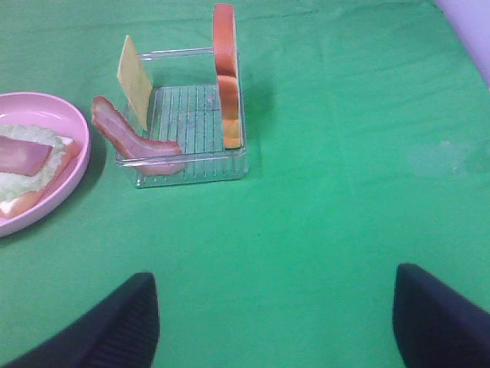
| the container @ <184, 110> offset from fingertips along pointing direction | 43.6 cm |
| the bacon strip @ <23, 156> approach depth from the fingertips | 33.4 cm |
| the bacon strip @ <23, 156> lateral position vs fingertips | Left: 25.2 cm |
